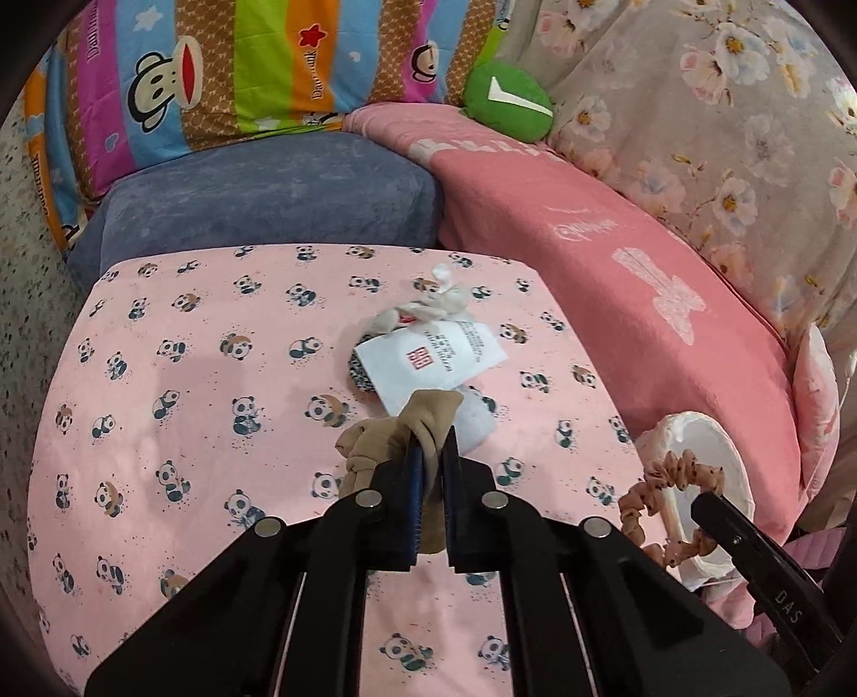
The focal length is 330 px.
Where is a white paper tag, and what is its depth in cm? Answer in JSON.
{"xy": [427, 354], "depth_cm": 25.2}
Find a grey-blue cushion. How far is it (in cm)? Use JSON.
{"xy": [305, 187], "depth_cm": 50.9}
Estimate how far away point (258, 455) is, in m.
0.22
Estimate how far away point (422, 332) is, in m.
0.26
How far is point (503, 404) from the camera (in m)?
0.31
